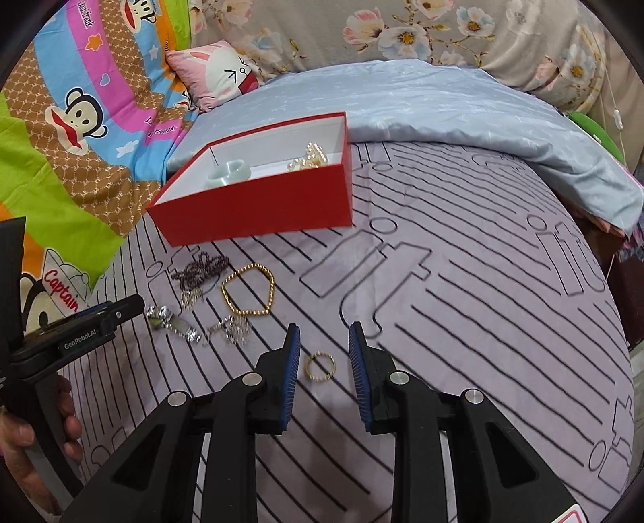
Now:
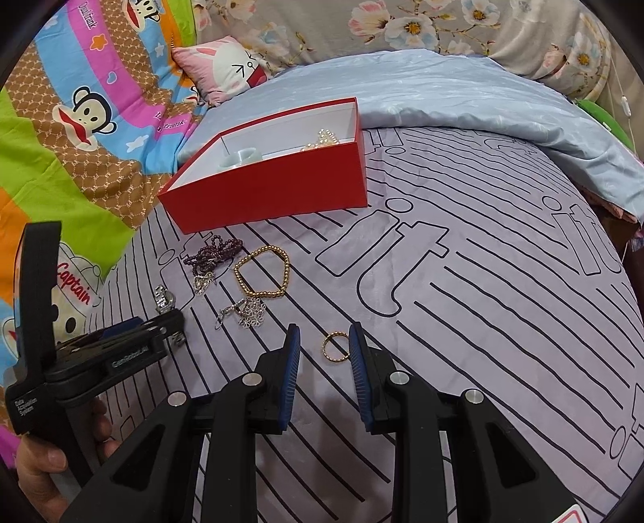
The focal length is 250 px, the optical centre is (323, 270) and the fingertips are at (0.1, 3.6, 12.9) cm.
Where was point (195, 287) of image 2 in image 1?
[182, 302]
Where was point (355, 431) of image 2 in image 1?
[344, 442]
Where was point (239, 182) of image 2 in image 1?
[227, 198]
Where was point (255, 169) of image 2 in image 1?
[243, 186]
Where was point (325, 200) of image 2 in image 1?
[310, 218]
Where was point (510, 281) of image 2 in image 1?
[491, 303]
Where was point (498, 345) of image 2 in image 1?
[476, 367]
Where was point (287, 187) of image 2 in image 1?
[273, 205]
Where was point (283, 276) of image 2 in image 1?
[268, 295]
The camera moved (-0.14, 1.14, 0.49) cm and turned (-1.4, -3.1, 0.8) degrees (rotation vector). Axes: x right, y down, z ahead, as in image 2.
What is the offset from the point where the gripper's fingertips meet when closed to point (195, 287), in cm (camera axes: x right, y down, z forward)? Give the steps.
Match in image 1: (182, 302)
Lens distortion: too large to triangulate
Estimated depth ≈ 21.6 cm
Right of the camera ≈ -12.2 cm
Down from the camera ≈ 1.6 cm
Offset = (right, down, depth) - fingertips = (-12.2, 1.6, 21.6) - (0.1, 3.6, 12.9) = (-12.3, -2.0, 8.7) cm
Between the fingers? no
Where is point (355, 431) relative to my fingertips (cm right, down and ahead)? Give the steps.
Match in image 1: (344, 442)
Lens distortion: too large to triangulate
Estimated depth ≈ 11.8 cm
Right of the camera ≈ 1.8 cm
Down from the camera ≈ 9.0 cm
Offset = (right, down, depth) - fingertips = (1.8, 9.0, 11.8) - (0.1, 3.6, 12.9) = (1.7, 5.4, -1.1) cm
Between the fingers? no
